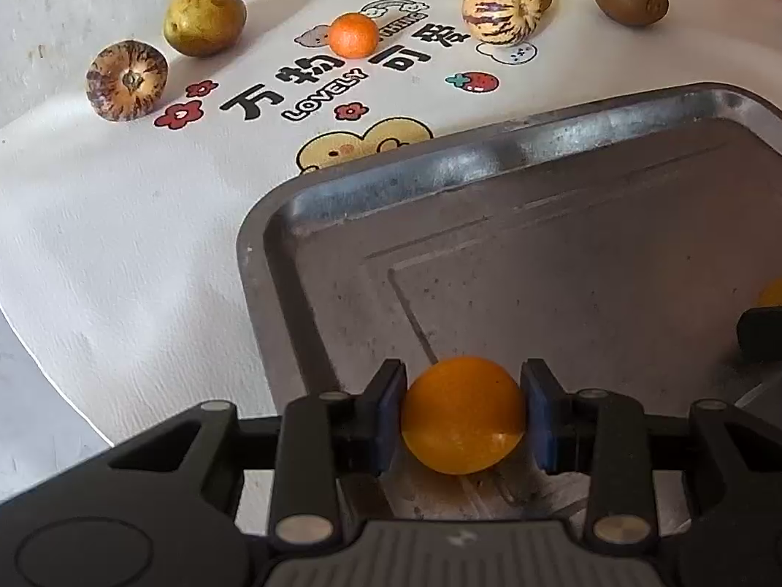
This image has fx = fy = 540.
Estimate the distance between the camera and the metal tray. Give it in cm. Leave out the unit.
22.8
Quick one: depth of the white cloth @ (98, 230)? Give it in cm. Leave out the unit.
22.0
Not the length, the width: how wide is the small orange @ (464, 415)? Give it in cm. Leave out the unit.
3.3
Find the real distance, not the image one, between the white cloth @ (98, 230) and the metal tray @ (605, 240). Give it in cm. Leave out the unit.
23.8
